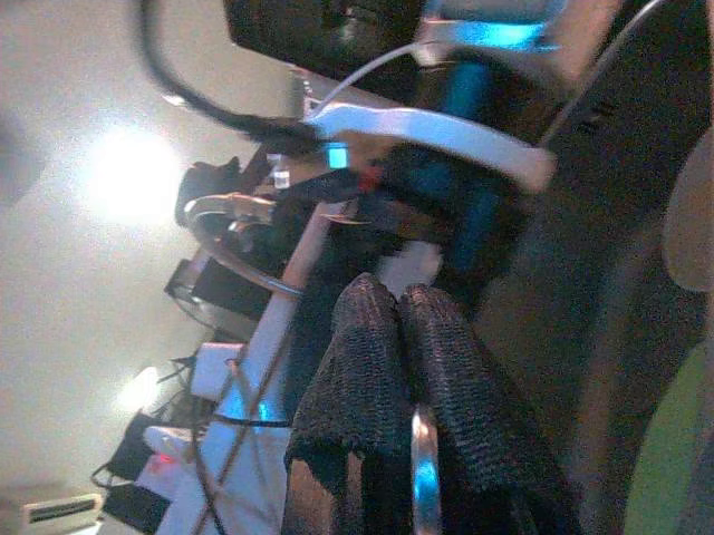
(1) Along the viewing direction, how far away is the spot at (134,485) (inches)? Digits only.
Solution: 22.6
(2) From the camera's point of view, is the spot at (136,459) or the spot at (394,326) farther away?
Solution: spot at (136,459)
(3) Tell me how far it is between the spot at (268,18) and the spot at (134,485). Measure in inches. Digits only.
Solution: 24.8
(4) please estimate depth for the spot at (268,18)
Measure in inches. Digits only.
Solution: 23.4
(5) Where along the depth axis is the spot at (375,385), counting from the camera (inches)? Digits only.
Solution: 2.5
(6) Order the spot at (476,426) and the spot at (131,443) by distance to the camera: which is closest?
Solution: spot at (476,426)
